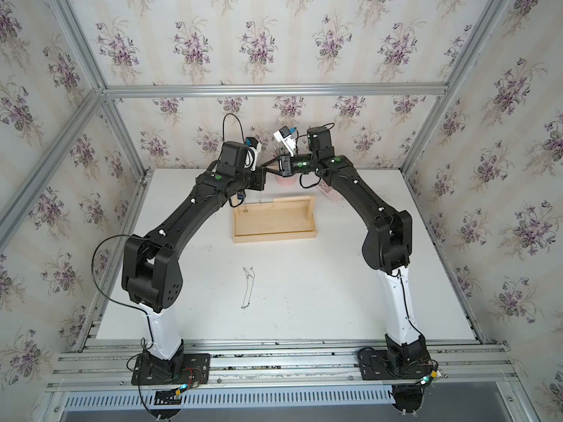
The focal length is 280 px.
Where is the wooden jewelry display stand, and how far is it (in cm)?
(293, 219), 106.3 cm
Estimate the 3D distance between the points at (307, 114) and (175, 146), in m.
0.561
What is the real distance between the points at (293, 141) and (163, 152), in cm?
63.2
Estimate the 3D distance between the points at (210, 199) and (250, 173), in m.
0.209
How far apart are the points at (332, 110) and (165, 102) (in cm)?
62.7
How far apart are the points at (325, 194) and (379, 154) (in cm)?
32.6
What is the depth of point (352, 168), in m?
0.719
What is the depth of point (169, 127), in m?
1.094
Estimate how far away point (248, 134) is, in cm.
114.0
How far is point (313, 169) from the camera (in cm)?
75.0
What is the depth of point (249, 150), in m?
0.692
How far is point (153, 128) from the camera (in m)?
1.100
